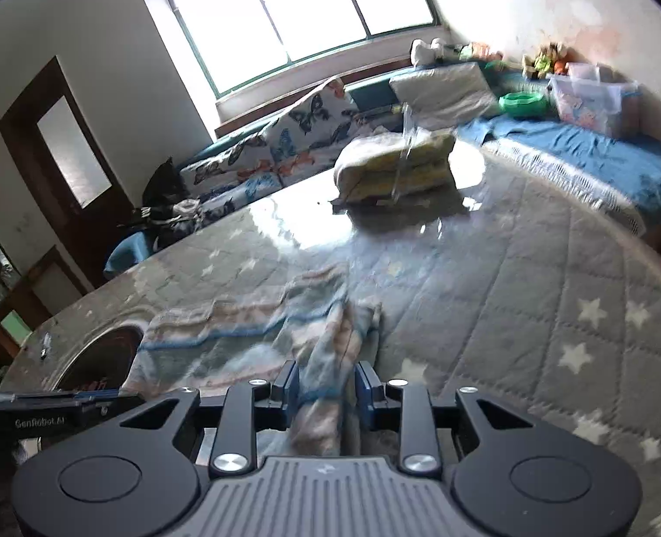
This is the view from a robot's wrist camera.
If you measured from the camera, how much farther would the point at x=457, y=330 be than the point at x=555, y=480?
Answer: 15.3 cm
Find the distance between the point at x=555, y=480 and the point at x=187, y=213.
Answer: 179.0 cm
From where this photo was taken, how far away is the point at x=50, y=254?
Answer: 210.4 cm
Identify the one closer to the camera: the point at x=277, y=307 or the point at x=98, y=189.
Answer: the point at x=277, y=307
Tell me the distance from the camera to the point at x=286, y=325.
Answer: 20.8 cm
distance from camera to the point at x=187, y=213?
Answer: 160.5 cm
how far apart the point at x=98, y=189 and the point at x=50, y=254
Answer: 74.9 cm
